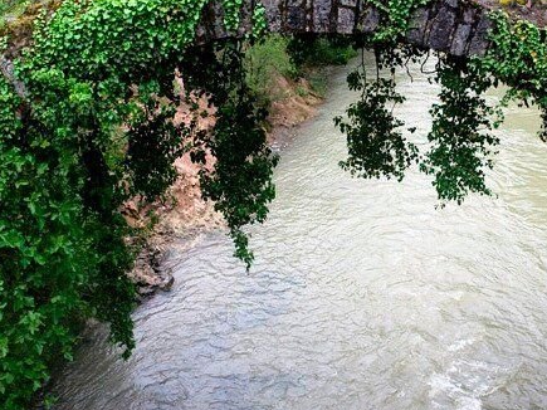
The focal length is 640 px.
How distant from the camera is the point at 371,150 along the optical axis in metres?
9.84

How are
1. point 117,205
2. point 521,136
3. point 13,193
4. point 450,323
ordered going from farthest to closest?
point 521,136, point 450,323, point 117,205, point 13,193

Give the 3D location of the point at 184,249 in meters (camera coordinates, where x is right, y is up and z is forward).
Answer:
(-2.04, -1.04, 14.87)

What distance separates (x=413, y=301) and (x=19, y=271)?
7406 mm

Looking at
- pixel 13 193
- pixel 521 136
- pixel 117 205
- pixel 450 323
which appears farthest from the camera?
pixel 521 136

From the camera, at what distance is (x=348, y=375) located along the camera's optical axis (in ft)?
34.1

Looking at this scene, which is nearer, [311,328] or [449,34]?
[449,34]

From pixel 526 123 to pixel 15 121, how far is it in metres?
16.2

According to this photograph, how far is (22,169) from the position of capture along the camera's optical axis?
284 inches

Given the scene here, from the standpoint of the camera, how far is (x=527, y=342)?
10778 millimetres

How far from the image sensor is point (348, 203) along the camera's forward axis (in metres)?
15.9

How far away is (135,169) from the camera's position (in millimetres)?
9532

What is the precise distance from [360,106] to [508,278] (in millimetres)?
5235

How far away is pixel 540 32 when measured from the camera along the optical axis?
23.7 feet

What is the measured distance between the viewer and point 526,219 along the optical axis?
14386mm

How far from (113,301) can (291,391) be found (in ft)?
10.4

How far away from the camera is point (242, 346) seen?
11435 mm

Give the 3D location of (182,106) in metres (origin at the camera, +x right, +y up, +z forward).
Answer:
(-2.59, 2.84, 18.89)

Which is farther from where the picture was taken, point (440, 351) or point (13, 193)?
point (440, 351)

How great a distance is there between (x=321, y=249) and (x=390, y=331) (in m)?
3.27

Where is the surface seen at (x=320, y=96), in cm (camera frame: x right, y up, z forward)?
(169, 387, 2301)

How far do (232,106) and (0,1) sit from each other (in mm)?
4554

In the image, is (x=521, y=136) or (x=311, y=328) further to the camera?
(x=521, y=136)
